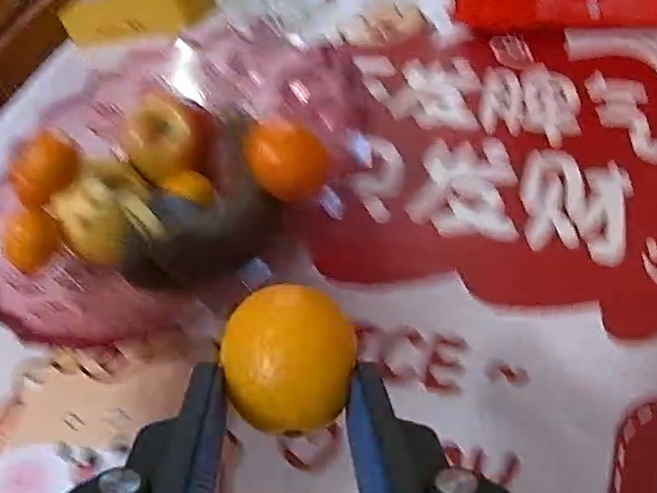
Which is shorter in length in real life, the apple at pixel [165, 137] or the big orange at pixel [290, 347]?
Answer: big orange
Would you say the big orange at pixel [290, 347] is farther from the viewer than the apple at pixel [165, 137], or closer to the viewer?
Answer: closer
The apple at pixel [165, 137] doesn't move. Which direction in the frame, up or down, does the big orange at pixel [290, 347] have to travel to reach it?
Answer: up
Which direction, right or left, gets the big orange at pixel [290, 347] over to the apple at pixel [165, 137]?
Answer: left
